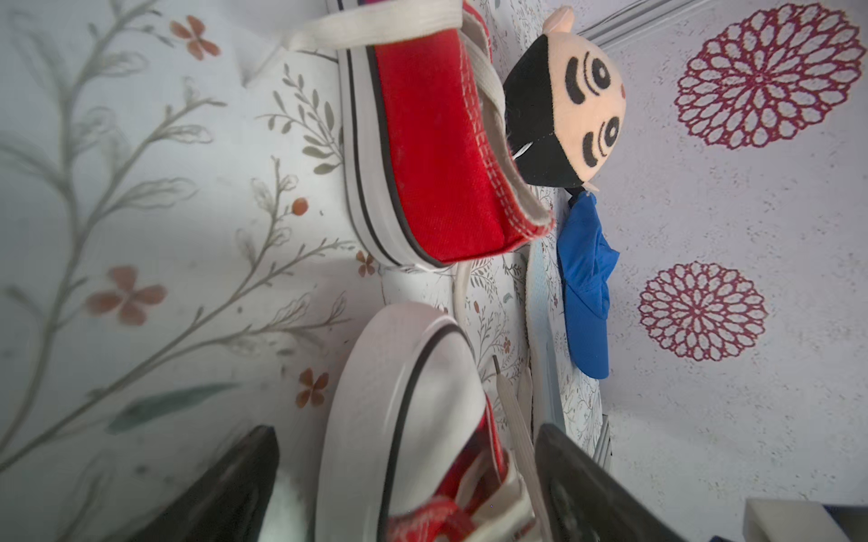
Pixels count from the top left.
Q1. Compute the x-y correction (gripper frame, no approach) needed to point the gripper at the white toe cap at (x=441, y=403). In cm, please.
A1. 0.9 centimeters to the right and 0.4 centimeters up

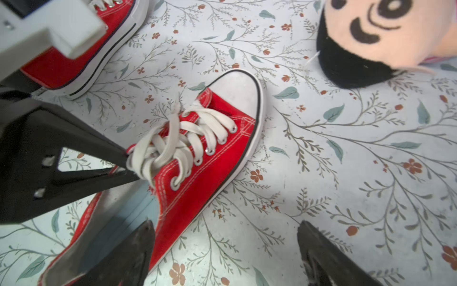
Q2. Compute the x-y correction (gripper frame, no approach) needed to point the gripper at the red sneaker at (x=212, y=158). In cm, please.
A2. 1.4 centimeters to the left and 0.7 centimeters up

